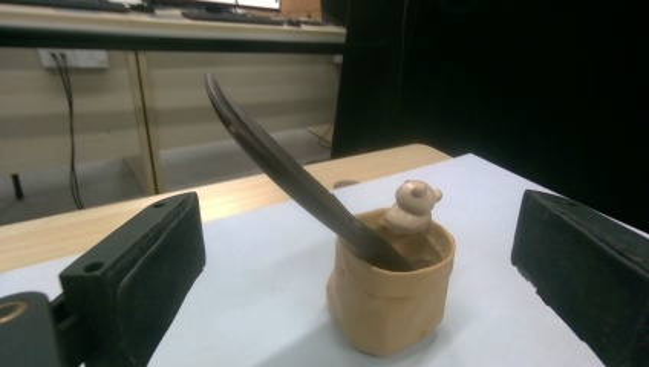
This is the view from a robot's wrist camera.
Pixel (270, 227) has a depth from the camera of 32.9 cm.
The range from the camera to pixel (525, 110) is 95.0 cm.
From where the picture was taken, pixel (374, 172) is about 51.0 cm away.
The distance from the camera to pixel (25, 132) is 104.2 cm.
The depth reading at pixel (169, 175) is 155.6 cm.
